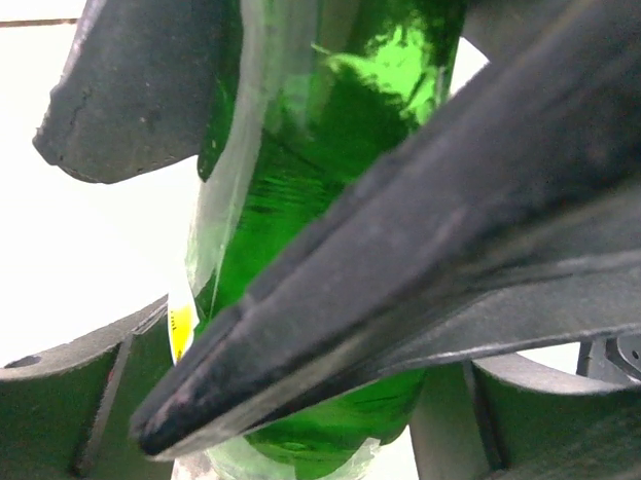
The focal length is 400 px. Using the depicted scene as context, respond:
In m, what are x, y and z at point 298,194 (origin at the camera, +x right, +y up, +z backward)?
(-0.003, 0.007, -0.063)

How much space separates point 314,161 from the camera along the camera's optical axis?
6.1 cm

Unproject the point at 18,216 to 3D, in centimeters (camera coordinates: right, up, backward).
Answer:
(-14.2, 1.1, -18.6)

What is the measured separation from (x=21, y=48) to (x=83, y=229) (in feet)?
0.413

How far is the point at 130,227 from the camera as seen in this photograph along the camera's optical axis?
0.666 ft

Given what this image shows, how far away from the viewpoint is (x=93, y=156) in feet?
0.207

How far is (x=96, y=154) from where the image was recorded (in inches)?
2.49

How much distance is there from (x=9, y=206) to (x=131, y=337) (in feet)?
0.484

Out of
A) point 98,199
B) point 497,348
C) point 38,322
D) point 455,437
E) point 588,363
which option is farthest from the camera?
point 588,363

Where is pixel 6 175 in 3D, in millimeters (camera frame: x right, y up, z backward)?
(-153, 32, -193)

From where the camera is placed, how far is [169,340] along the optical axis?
0.108m

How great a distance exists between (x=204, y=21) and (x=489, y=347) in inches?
2.34

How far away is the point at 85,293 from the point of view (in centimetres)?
18.1

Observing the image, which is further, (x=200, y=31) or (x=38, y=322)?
(x=38, y=322)

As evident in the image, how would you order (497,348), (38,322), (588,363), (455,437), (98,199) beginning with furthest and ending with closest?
(588,363) → (98,199) → (38,322) → (455,437) → (497,348)

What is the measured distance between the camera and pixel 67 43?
0.244 meters

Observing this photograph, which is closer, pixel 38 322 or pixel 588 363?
pixel 38 322

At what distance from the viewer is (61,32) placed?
246 mm

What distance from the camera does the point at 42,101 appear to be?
0.219 m

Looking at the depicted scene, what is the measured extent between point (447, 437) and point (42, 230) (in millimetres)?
193

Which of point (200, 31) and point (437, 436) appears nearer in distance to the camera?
point (200, 31)

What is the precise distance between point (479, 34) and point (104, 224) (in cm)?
18.7

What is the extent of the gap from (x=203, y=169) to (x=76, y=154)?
0.064 ft
